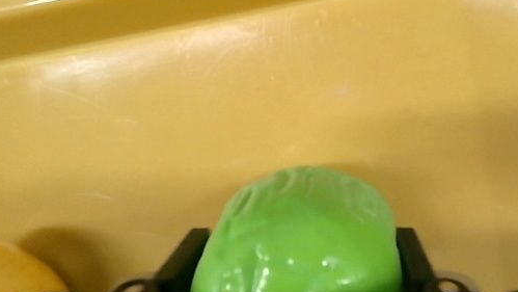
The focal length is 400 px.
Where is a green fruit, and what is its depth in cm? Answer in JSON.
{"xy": [298, 276], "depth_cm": 10.6}
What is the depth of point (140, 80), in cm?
18.0
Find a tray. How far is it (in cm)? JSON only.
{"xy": [438, 44], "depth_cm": 17.2}
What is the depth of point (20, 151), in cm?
18.6
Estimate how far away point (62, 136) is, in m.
0.184
